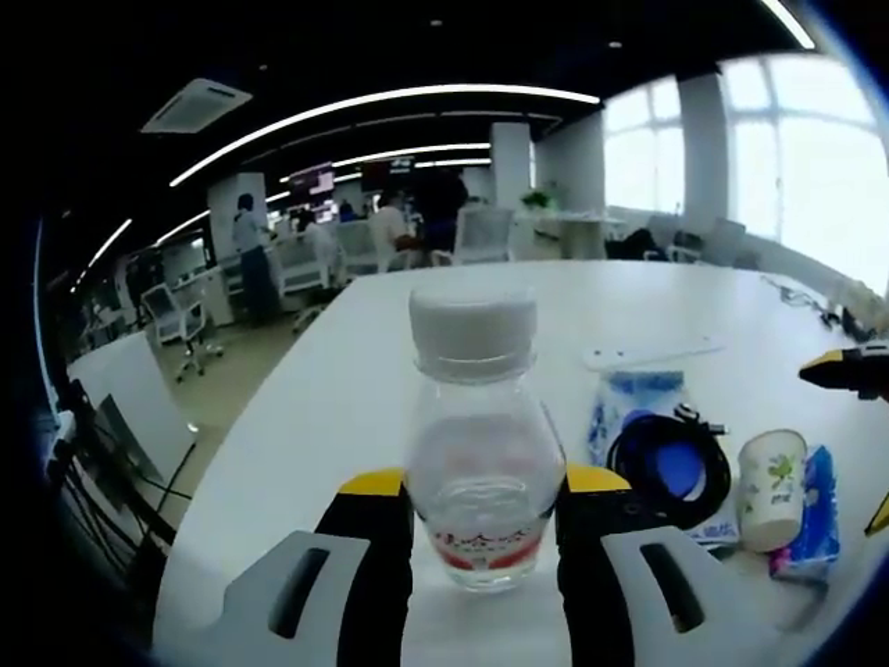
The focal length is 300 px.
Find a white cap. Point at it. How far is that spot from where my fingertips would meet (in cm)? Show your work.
Where the fingertips would meet: at (467, 457), depth ≈ 12.4 cm
White cap: at (474, 334), depth ≈ 6.5 cm
Forward = object depth − fingertip depth = 6.5 − 12.4 = -5.9 cm
Right of the fingertips ≈ 0.3 cm
Down from the fingertips ≈ -5.2 cm
Straight-line distance = √(forward² + right² + down²) = √((-5.9)² + 0.3² + (-5.2)²) = 7.9 cm
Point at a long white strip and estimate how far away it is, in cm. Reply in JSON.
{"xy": [489, 89], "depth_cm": 288.8}
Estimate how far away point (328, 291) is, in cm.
249.5
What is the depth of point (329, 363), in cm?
39.3
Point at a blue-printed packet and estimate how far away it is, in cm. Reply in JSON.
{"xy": [656, 392], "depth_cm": 26.9}
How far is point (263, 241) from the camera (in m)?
2.281
